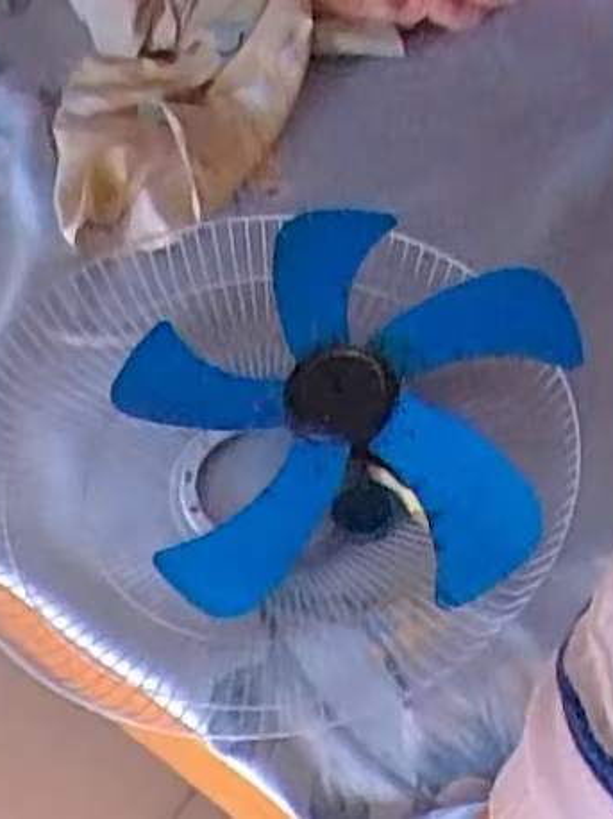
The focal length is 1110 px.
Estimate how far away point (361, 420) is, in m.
0.77
